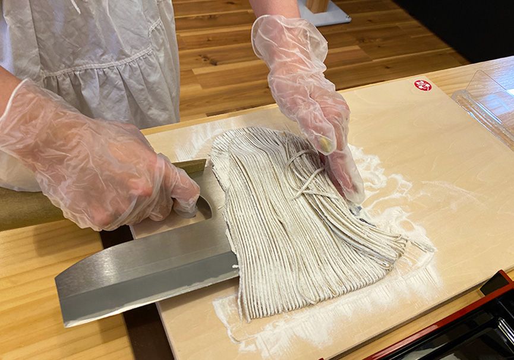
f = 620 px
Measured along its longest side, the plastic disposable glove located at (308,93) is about 22.2cm.
